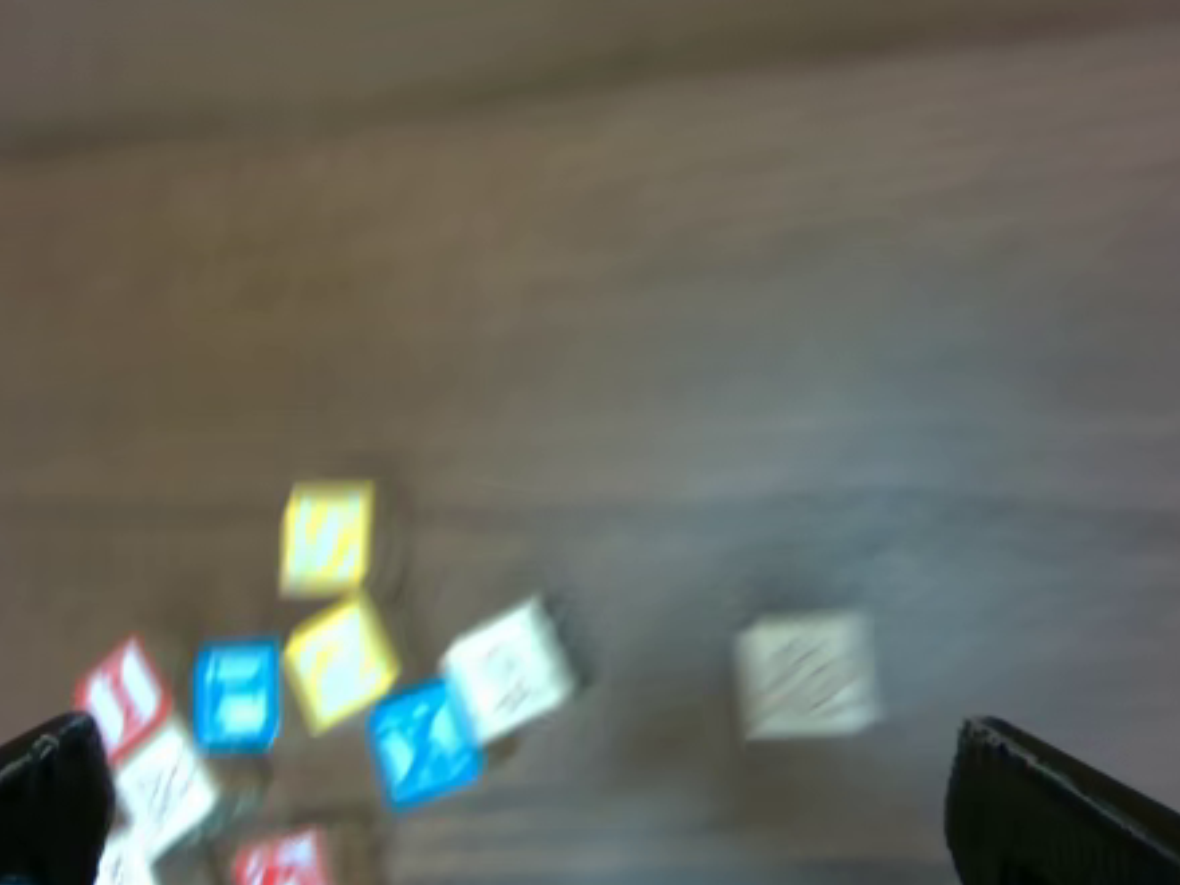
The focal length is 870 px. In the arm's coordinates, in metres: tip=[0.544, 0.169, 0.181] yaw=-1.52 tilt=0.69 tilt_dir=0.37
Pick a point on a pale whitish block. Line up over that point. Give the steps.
Pale whitish block: at (803, 653)
Spot straight below the gripper: (673, 687)
Error right in the picture ≈ 0.039 m
Error up in the picture ≈ 0.011 m
Picture right, in the arm's axes = (cos(yaw), sin(yaw)) = (cos(-1.52), sin(-1.52)) = (0.051, -0.999)
Picture up, in the arm's axes = (-sin(yaw), cos(yaw)) = (0.999, 0.051)
Move = error right × picture right + error up × picture up = 0.039 × (0.051, -0.999) + 0.011 × (0.999, 0.051) = (0.013, -0.038) m
Goal = tip + move = (0.544, 0.169) + (0.013, -0.038) = (0.557, 0.131) m
Distance to move = √(0.013² + (-0.038)²) = 0.040 m
Lined up before the move (within 0.02 m)? 0.040 ≥ 0.02, so no
